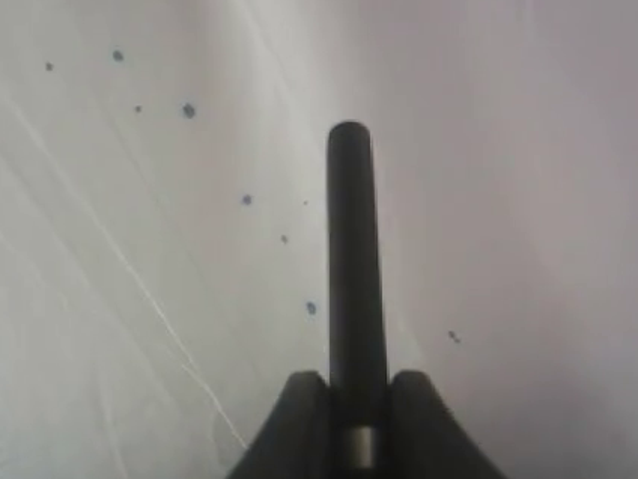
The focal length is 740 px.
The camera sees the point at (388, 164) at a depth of 0.52 m.
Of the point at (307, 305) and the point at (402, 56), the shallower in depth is the point at (402, 56).
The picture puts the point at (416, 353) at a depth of 0.59 m.
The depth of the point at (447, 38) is 0.47 m.
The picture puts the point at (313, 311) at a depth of 0.61 m.
